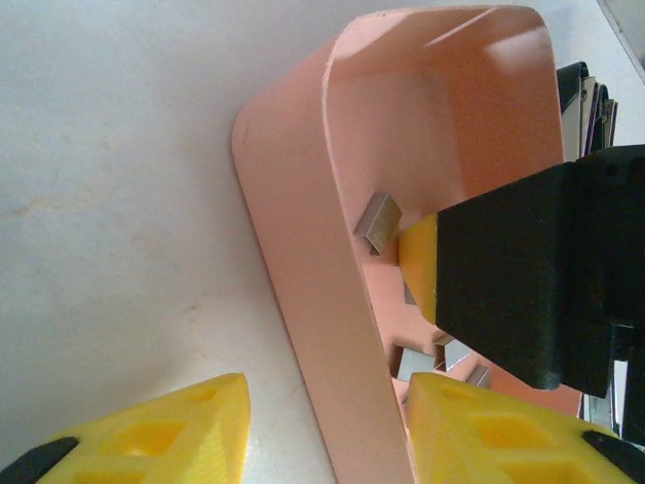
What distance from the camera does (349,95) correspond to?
13.4cm

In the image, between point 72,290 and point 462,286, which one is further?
point 462,286

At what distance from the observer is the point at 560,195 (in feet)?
0.324

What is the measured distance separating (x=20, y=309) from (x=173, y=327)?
0.031 m

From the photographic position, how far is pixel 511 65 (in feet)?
0.512

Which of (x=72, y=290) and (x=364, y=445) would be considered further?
(x=364, y=445)

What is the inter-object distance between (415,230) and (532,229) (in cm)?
4.0

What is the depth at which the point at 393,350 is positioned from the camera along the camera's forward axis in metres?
0.156

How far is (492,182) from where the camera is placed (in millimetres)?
181

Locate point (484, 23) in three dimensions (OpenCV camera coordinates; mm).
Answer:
(54, -73, 134)

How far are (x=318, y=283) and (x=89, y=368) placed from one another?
0.052 m

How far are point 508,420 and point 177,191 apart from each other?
85mm

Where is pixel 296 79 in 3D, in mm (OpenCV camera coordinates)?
(-5, -30, 75)

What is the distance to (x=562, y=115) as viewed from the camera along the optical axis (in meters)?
0.241

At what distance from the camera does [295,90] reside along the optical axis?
7.4 centimetres

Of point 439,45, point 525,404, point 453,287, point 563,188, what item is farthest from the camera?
point 439,45

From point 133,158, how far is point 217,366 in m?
0.056

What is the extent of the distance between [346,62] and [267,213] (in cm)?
5.0

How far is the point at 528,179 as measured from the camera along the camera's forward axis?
0.340 feet

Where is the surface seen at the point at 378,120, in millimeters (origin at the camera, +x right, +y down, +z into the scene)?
(20, -44, 145)

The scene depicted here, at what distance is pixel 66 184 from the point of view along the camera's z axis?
8.1 cm

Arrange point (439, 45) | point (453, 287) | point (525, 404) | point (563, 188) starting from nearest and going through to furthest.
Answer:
point (525, 404) < point (563, 188) < point (453, 287) < point (439, 45)

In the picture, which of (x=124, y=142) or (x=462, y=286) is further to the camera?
(x=462, y=286)
